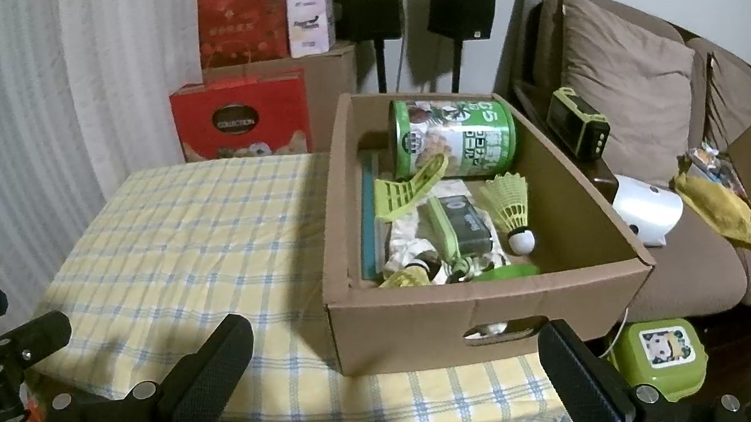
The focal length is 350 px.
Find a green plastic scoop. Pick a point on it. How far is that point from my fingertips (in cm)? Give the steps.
Where the fingertips would meet: pixel (398, 313), depth ≈ 12.9 cm
Green plastic scoop: pixel (405, 191), depth ≈ 40.7 cm
Ahead = object depth - fingertip depth = 40.7 - 12.9 = 27.8 cm
Right of the fingertips ≈ 1.1 cm
Down from the fingertips ≈ -6.8 cm
Straight-line distance = √(ahead² + right² + down²) = √(27.8² + 1.1² + (-6.8)²) = 28.6 cm
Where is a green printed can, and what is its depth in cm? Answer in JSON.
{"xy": [455, 138], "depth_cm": 38.7}
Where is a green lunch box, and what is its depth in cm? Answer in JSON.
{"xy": [660, 359], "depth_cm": 51.8}
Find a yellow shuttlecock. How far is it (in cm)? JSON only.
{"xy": [511, 205], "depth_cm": 34.5}
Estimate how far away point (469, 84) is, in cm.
115.0
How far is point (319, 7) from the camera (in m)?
0.69
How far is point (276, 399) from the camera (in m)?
0.21
